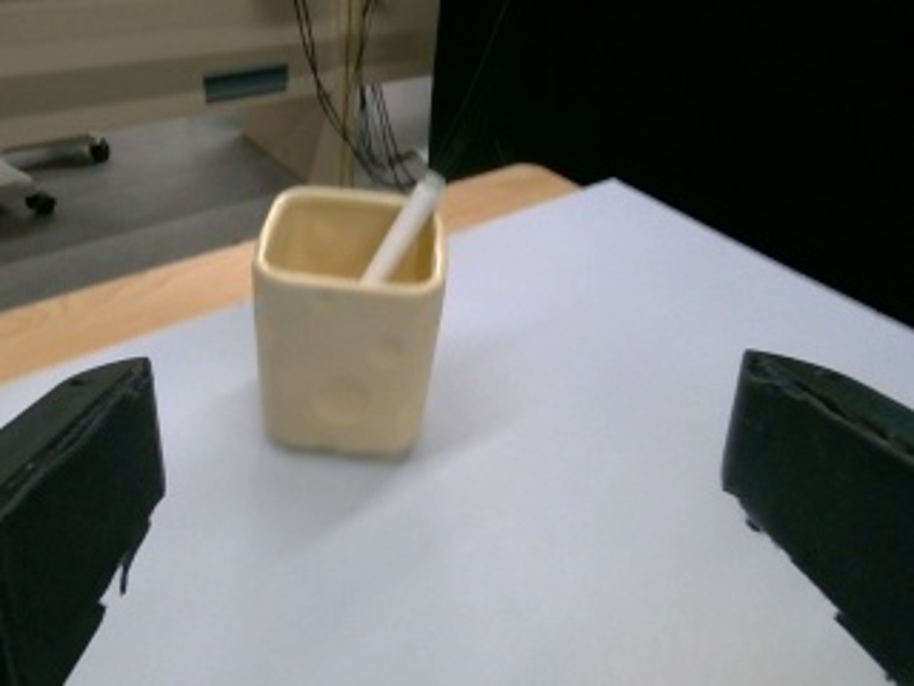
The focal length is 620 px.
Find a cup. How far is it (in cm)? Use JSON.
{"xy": [347, 324], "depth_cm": 25.8}
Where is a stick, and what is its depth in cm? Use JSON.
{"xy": [407, 227], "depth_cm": 29.8}
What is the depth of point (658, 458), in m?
0.338
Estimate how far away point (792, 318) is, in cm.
45.1
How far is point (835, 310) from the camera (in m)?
0.463
